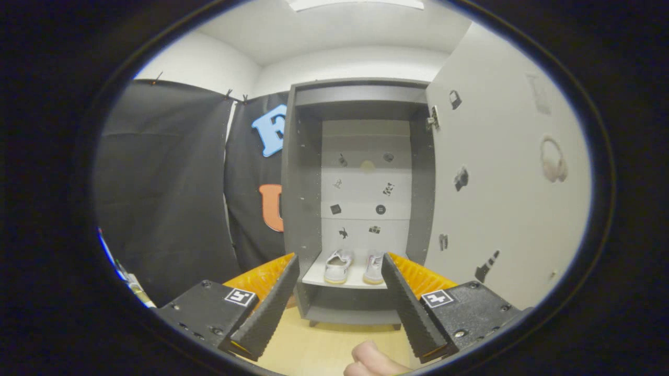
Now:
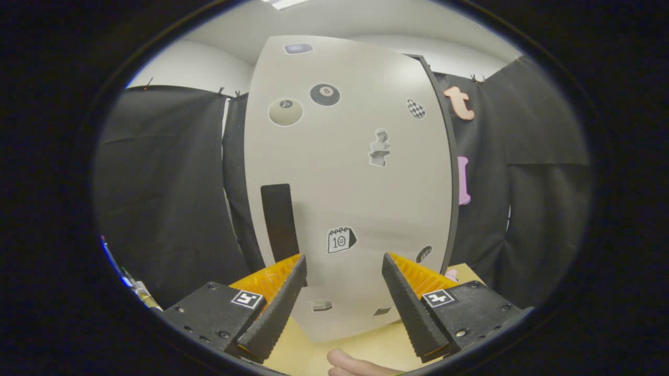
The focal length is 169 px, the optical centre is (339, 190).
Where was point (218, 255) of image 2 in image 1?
[213, 257]
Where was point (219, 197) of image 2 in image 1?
[218, 201]
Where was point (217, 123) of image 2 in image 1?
[222, 127]
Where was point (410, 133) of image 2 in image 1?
moved
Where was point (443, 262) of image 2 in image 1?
hidden
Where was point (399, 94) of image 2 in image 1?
moved
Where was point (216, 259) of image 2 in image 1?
[210, 261]
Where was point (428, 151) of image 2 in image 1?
moved
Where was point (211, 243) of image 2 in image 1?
[207, 246]
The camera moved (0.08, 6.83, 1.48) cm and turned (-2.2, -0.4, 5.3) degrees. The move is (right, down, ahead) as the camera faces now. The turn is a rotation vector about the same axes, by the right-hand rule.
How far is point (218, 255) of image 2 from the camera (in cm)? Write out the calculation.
Match in image 1: (213, 257)
Lens distortion: too large to triangulate
Depth ≈ 74.2 cm
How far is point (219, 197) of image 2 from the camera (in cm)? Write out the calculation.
Match in image 1: (218, 201)
Lens distortion: too large to triangulate
Depth ≈ 84.3 cm
